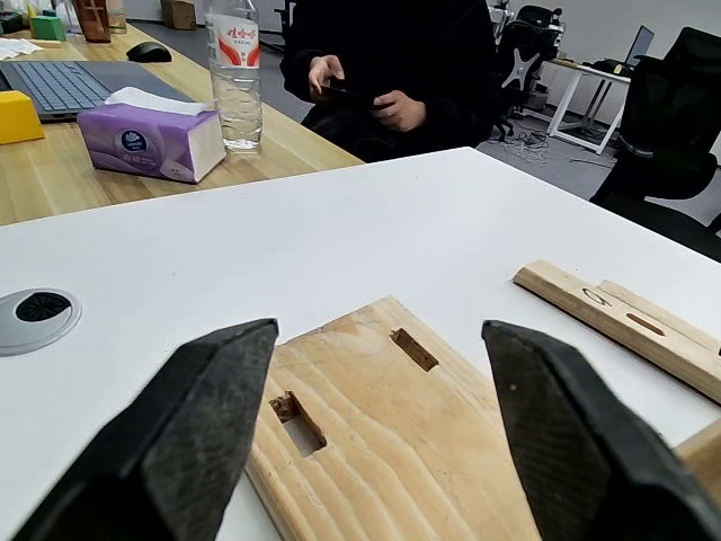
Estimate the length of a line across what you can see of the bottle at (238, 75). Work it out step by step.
Physical span ≈ 6.2 cm
Edges: (210, 77), (259, 74)
Span in the image = √((259 - 210)² + (77 - 74)²) = 49 px
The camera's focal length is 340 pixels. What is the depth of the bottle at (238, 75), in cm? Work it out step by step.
Depth = focal length · physical span / span in the image = 340 · 6.2 / 49 = 43.0 cm
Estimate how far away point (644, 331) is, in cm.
28.3
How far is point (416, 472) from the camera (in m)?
0.164
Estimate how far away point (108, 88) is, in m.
0.562
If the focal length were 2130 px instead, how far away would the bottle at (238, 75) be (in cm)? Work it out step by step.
Depth = focal length · physical span / span in the image = 2130 · 6.2 / 49 = 269.5 cm
